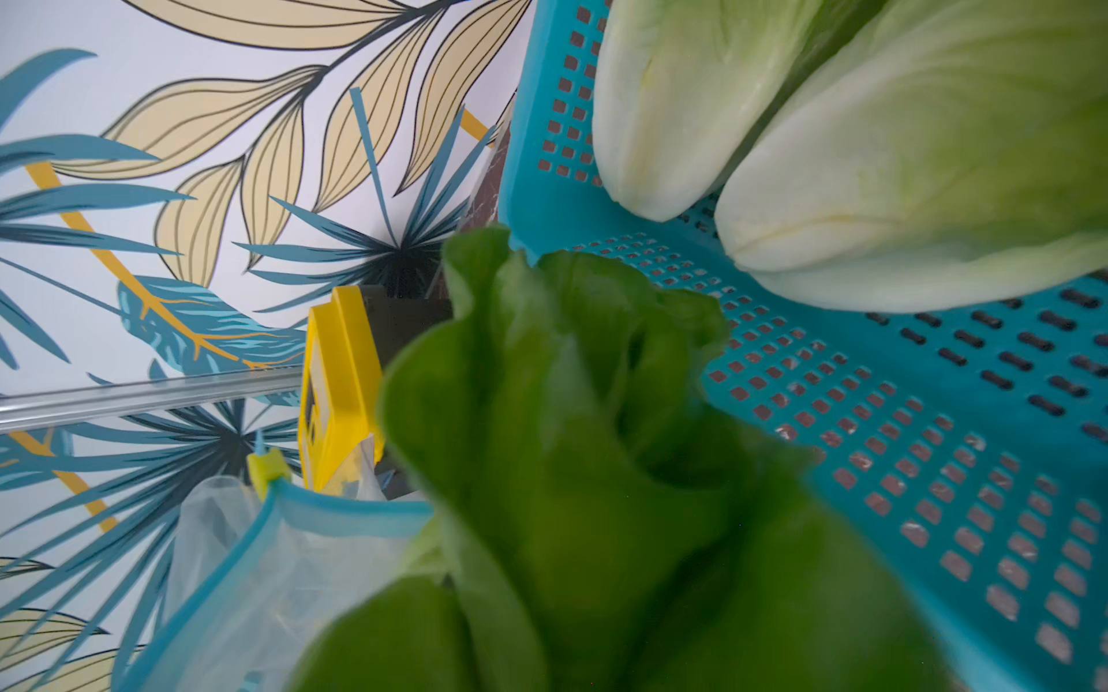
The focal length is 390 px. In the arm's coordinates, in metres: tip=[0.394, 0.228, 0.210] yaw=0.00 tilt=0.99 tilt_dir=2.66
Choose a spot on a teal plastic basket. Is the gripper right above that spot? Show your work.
Teal plastic basket: pixel (952, 414)
Going straight down, the gripper lands at: (766, 461)
Offset right in the image ≈ 0.044 m
Offset up in the image ≈ 0.018 m
Image right, in the arm's axes = (cos(yaw), sin(yaw)) = (cos(0.00), sin(0.00)) = (1.000, 0.000)
Image up, in the arm's axes = (-sin(yaw), cos(yaw)) = (0.000, 1.000)
Move = offset right × image right + offset up × image up = 0.044 × (1.000, 0.000) + 0.018 × (0.000, 1.000) = (0.044, 0.018) m
Goal = tip + move = (0.394, 0.228) + (0.044, 0.018) = (0.438, 0.246) m
Distance to move = √(0.044² + 0.018²) = 0.048 m
Lined up (within 0.02 m)? 0.048 ≥ 0.02, so no
